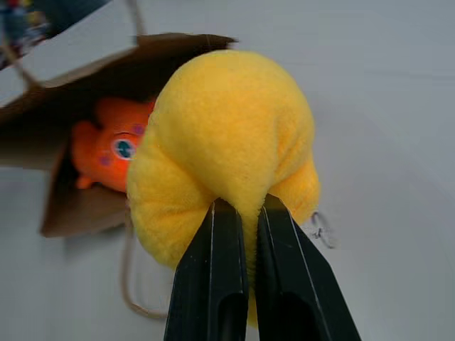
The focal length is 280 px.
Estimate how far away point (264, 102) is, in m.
0.09
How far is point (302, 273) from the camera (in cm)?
6.2
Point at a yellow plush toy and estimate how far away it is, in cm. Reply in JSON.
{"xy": [229, 134], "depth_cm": 8.3}
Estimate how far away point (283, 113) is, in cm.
9.4
